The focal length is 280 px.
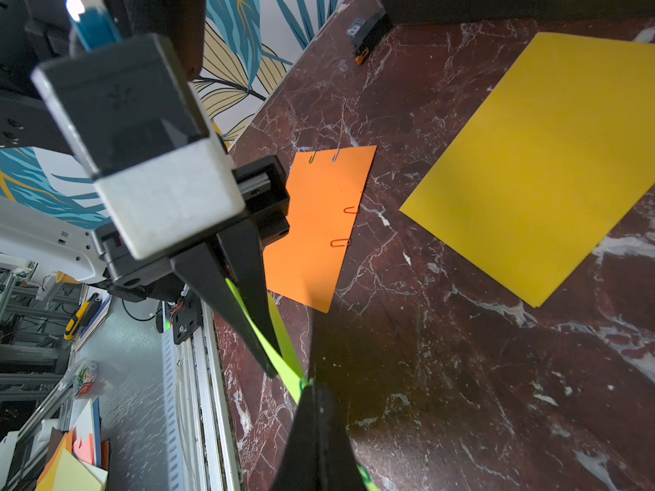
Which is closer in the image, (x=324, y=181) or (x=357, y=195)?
(x=357, y=195)

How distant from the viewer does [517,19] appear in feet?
1.00

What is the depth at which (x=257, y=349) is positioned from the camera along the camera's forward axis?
0.14 meters

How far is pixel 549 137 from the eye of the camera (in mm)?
251

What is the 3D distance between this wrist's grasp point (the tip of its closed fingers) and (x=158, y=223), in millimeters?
73

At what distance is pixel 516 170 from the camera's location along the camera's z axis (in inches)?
10.15

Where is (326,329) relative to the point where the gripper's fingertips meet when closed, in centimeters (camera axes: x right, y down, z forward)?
(0.2, 4.1, 22.4)

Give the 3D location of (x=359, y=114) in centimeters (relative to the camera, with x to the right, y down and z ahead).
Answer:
(4.5, -17.9, 40.3)

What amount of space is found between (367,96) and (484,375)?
0.35 metres

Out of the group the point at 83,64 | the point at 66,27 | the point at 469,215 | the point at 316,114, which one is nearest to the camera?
the point at 83,64

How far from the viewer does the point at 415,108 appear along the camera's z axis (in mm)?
348

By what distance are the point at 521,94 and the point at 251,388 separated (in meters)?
0.43

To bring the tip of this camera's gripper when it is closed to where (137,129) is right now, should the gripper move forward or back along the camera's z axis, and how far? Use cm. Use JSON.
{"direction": "back", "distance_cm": 3.2}

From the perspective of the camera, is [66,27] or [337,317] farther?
[337,317]

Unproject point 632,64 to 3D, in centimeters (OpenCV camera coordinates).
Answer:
(24.6, -13.7, 23.4)

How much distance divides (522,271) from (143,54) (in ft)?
0.89

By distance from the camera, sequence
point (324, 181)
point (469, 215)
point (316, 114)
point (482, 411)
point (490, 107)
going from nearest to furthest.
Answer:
point (482, 411), point (469, 215), point (490, 107), point (324, 181), point (316, 114)

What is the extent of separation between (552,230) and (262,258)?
0.23 meters

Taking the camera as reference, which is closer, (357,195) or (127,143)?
(127,143)

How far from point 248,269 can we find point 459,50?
36.1 centimetres

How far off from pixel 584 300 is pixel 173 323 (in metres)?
0.55

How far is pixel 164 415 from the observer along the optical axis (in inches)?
17.12

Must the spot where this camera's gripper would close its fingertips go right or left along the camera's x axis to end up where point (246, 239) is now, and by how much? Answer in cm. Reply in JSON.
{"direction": "left", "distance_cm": 3.8}

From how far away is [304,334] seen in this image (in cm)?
33.6

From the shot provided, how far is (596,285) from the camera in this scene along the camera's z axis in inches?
8.10

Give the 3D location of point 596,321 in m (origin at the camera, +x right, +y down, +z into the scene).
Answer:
(0.185, 0.049, 0.200)

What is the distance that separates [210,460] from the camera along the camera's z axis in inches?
14.00
